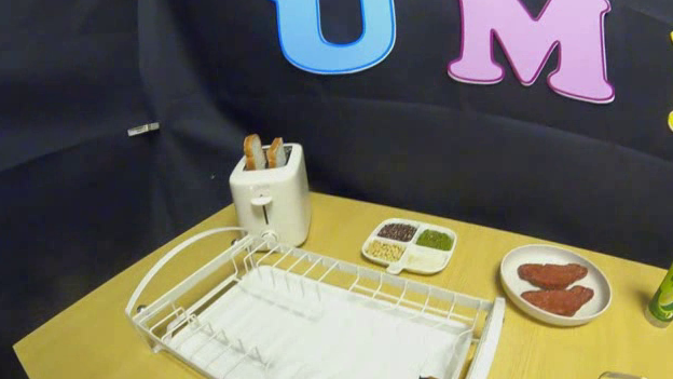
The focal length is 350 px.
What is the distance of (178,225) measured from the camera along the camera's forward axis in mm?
1015

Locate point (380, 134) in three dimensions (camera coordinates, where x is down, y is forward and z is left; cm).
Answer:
(-14.3, 77.9, -9.6)

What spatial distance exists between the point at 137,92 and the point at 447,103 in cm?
81.7

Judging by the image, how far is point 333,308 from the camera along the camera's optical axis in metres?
0.45

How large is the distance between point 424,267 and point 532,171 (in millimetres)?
350

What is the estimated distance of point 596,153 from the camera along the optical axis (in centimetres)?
58.5

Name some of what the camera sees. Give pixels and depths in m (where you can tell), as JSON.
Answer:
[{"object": "white wire dish rack", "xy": [321, 340]}, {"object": "wooden table", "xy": [580, 362], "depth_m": 0.327}, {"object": "white toaster", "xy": [271, 194], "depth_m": 0.559}]

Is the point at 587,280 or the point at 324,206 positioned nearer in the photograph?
the point at 587,280

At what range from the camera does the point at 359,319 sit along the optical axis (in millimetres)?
430

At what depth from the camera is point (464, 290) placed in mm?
498

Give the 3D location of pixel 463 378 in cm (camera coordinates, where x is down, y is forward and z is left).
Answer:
(23.9, 32.8, -14.8)

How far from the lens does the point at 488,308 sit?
1.181ft

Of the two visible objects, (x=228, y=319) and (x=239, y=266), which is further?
(x=239, y=266)

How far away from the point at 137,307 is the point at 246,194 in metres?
0.27

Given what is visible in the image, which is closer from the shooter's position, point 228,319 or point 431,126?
point 228,319

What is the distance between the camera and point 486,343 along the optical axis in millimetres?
236

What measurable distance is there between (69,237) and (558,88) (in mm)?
1221

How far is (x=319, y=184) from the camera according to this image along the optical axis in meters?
0.89
